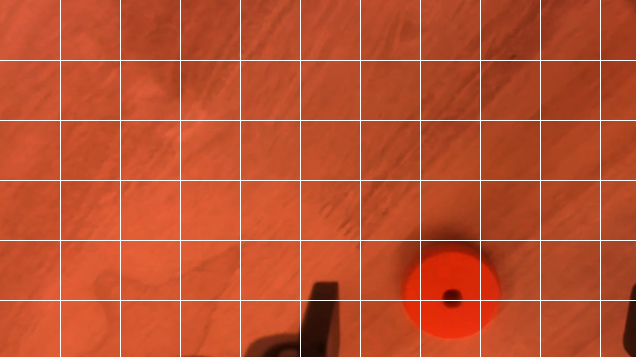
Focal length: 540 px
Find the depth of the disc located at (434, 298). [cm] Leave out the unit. 20.0
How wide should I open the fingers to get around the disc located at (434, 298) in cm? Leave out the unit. 3.6
